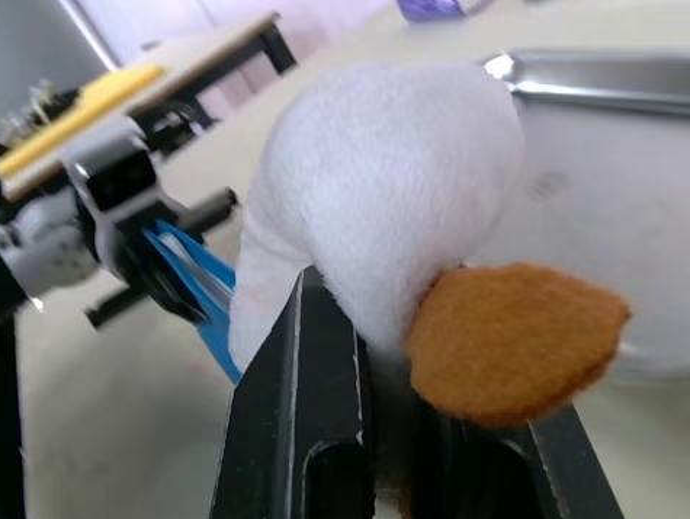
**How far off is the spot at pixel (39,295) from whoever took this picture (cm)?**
Its depth is about 40.6 cm.

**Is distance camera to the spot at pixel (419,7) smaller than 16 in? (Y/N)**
N

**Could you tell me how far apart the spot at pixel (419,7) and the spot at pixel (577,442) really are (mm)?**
Around 750 mm, point to point.

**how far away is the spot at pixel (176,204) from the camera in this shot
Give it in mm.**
That's 358 mm.

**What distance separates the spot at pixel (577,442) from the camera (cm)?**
That's 6.3 cm.

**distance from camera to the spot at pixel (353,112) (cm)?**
About 7.8 cm.

